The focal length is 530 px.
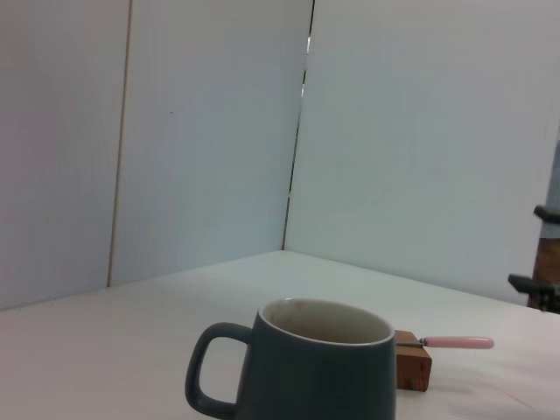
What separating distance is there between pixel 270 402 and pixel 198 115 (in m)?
0.504

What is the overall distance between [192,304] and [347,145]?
0.456 meters

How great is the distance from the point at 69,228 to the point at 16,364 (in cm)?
18.4

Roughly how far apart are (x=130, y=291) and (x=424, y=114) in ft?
1.768

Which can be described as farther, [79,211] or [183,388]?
[79,211]

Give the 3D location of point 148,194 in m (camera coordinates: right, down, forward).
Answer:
(-0.155, -0.022, 0.658)

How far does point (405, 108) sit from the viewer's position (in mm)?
882

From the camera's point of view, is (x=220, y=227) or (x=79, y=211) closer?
(x=79, y=211)

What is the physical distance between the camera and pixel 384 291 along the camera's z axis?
0.777 m

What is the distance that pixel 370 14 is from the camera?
2.965 ft

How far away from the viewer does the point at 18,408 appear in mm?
350

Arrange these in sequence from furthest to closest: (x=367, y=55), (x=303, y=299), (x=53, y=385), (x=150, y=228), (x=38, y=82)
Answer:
1. (x=367, y=55)
2. (x=150, y=228)
3. (x=38, y=82)
4. (x=53, y=385)
5. (x=303, y=299)

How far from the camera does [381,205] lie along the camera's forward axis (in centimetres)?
91.1

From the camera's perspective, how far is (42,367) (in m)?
0.412

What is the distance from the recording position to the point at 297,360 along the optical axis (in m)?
0.271

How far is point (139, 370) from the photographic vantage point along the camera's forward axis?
425 millimetres

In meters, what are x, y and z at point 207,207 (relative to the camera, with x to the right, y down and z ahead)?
(-0.096, -0.006, 0.772)

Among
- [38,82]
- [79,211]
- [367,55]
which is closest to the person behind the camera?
[38,82]

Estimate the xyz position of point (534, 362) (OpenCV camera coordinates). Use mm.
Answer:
(266, 154, 551)

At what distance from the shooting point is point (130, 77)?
23.66 inches

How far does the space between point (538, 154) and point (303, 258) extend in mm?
405

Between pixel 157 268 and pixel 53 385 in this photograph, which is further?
pixel 157 268

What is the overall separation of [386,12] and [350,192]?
30.5 centimetres
